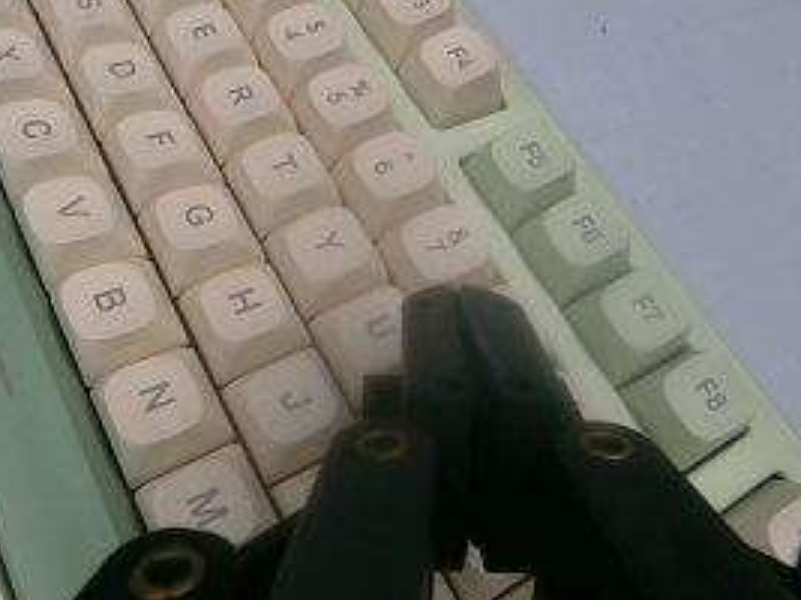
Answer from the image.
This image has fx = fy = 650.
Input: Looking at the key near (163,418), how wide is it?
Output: I'd put it at 0.7 inches.
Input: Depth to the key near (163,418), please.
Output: The camera is 3.9 inches from the key near (163,418).
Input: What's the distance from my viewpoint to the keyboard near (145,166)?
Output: Maybe 4.7 inches.
